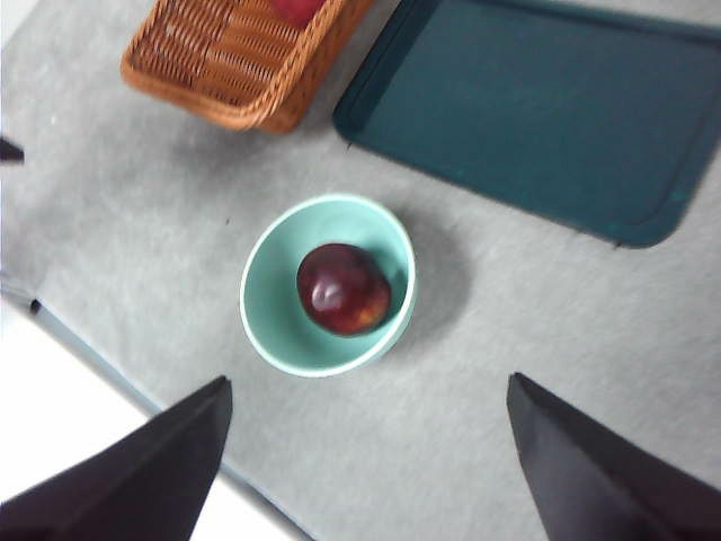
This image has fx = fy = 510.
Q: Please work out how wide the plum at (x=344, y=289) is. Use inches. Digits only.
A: 2.1
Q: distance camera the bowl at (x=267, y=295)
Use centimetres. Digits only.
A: 35.6
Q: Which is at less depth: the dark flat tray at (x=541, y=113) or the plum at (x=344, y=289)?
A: plum
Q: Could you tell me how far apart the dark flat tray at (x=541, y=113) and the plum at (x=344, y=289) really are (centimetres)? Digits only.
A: 19.0
